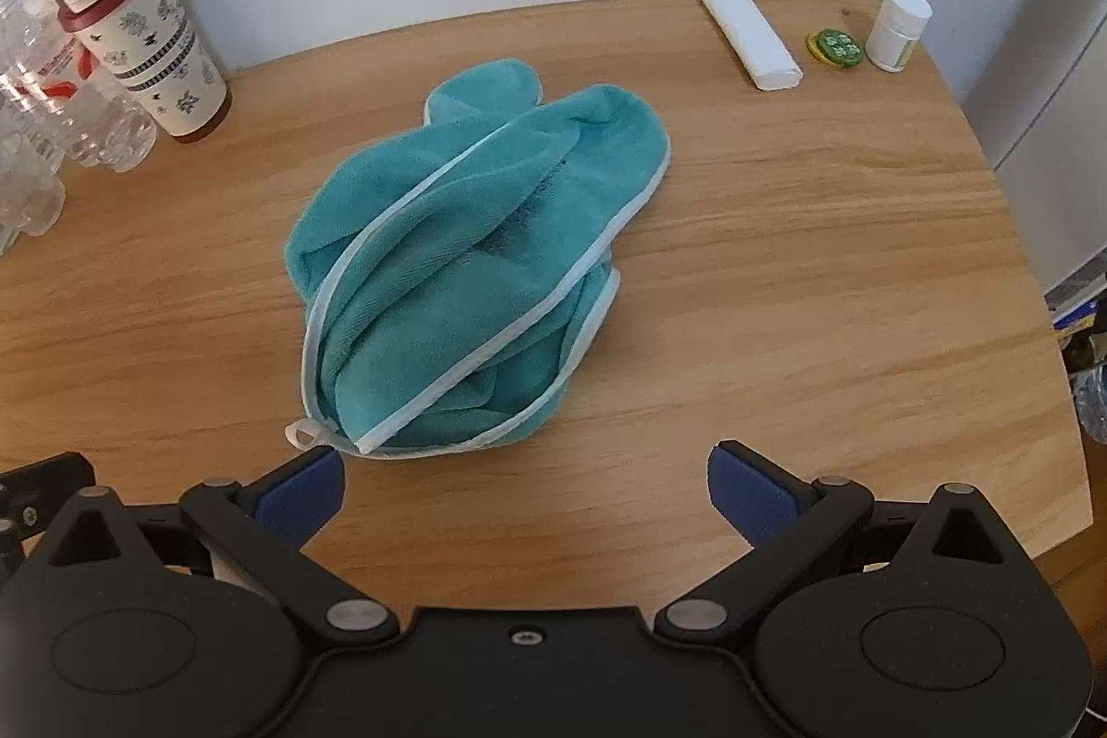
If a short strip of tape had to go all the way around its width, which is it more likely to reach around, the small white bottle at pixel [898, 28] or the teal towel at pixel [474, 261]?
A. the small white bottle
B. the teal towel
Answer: A
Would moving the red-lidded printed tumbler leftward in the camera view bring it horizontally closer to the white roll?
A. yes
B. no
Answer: B
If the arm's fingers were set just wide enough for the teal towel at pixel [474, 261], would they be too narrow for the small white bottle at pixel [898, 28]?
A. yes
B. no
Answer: B
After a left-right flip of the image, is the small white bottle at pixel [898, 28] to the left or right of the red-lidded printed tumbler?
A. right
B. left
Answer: B
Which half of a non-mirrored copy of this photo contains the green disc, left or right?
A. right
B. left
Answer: A
